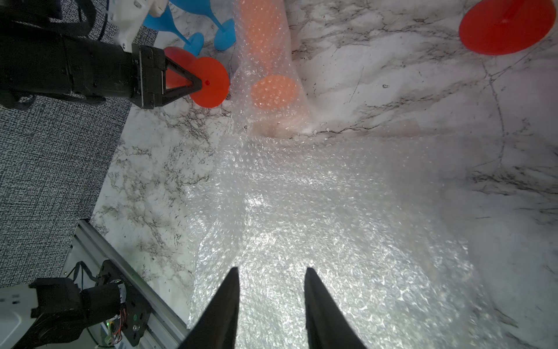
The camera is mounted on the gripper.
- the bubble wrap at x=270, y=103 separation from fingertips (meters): 0.22
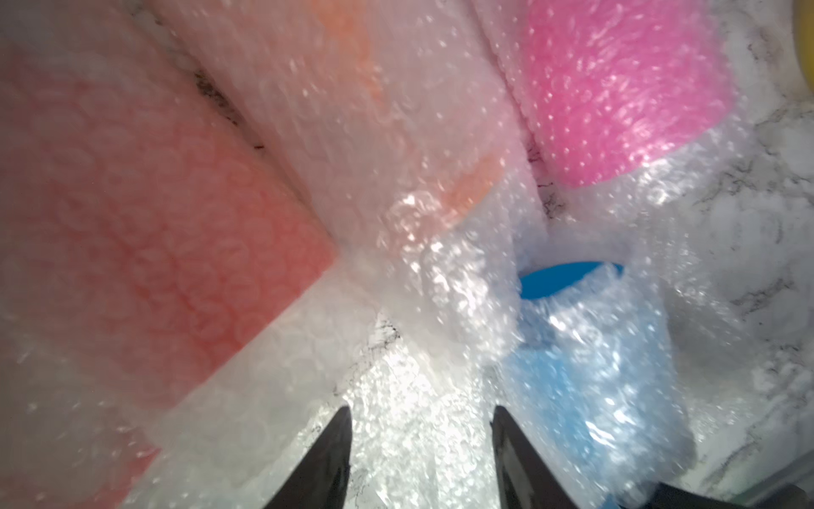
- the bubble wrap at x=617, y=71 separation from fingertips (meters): 0.16
